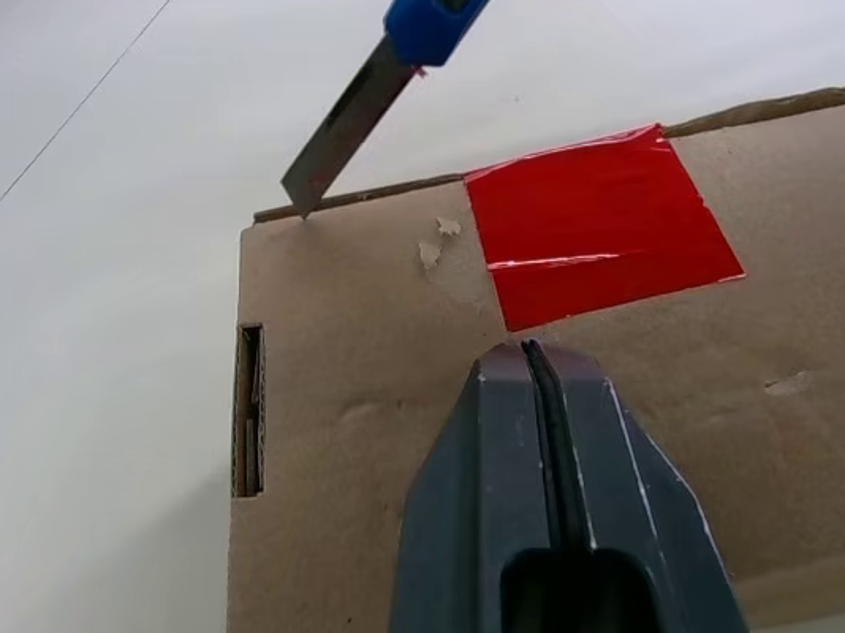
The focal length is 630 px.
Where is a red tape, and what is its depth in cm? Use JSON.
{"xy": [600, 225], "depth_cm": 12.5}
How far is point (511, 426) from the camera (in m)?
0.068
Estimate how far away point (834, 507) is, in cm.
8.6
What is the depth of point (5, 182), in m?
0.276
